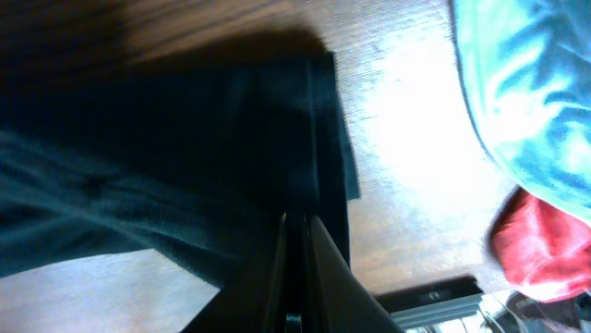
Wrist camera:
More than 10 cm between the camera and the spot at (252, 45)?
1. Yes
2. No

1. Yes

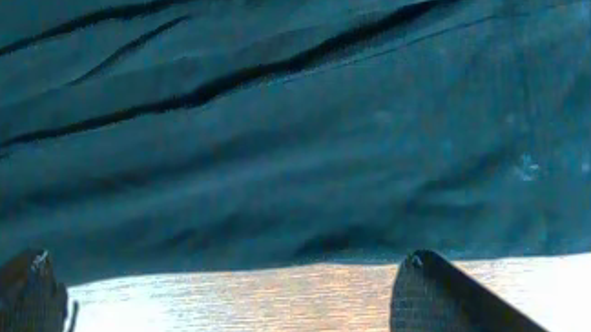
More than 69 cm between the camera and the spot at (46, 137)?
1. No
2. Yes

1. No

